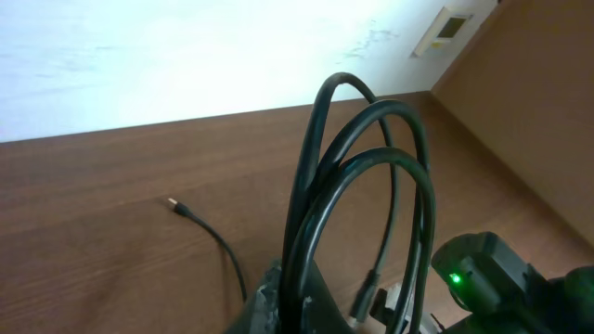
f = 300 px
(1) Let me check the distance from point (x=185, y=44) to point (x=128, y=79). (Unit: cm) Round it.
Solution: 10
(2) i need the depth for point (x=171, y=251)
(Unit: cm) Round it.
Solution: 40
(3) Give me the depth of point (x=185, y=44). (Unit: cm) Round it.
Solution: 44
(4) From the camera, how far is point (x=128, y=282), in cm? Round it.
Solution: 36
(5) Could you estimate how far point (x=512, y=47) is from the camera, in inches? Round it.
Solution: 31
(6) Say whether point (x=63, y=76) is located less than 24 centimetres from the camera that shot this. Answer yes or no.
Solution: no
